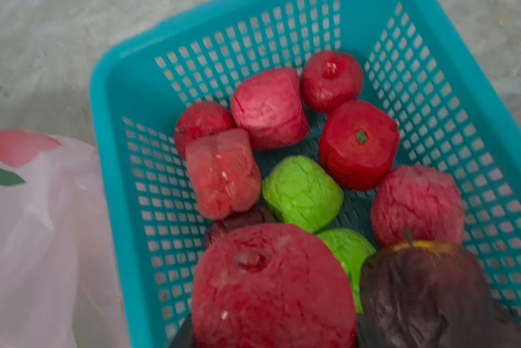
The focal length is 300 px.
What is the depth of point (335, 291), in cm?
8.4
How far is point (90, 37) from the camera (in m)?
0.393
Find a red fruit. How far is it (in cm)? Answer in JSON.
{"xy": [273, 309], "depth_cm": 7.6}
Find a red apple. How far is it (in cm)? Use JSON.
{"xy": [332, 76], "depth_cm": 28.0}
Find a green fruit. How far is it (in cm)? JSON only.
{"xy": [303, 196], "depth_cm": 24.4}
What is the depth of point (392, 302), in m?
0.166
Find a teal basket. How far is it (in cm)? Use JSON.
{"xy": [353, 2], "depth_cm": 26.4}
